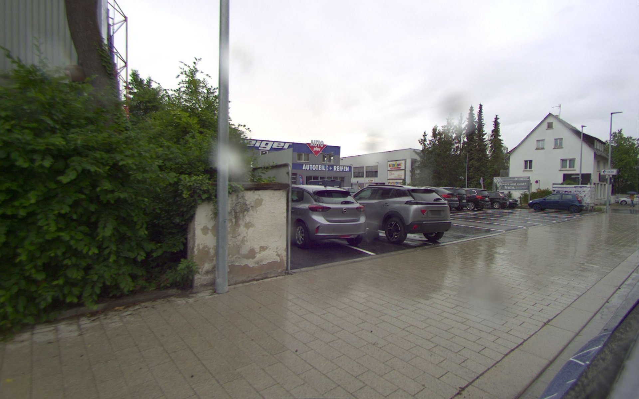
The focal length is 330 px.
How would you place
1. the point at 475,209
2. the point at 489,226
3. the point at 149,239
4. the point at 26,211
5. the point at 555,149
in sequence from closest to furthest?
the point at 26,211, the point at 149,239, the point at 489,226, the point at 475,209, the point at 555,149

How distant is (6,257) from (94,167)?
1132 mm

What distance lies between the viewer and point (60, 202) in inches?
126

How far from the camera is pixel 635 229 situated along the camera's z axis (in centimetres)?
1432

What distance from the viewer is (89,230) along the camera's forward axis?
353cm

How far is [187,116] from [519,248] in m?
8.71

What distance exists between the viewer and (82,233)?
135 inches

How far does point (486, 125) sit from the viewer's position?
52718mm

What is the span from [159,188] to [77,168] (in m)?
1.61

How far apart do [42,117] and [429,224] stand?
25.6ft

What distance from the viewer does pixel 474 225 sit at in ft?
44.8

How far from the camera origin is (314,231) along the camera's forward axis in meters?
7.34

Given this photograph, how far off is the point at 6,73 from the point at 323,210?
5436 mm

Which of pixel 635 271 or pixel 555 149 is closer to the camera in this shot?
pixel 635 271

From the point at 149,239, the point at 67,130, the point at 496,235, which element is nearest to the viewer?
the point at 67,130

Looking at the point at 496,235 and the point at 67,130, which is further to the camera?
the point at 496,235

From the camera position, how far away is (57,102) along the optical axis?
3481mm

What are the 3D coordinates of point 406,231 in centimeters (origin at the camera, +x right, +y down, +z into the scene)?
(238, 89, 859)

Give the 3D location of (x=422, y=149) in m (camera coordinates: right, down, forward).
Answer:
(21.58, -8.93, 66.77)

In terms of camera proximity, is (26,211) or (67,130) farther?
(67,130)

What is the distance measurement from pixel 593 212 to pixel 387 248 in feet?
80.6

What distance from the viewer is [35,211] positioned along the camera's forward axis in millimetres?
3144

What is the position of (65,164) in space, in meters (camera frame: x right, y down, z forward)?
(-2.48, -0.30, 3.28)
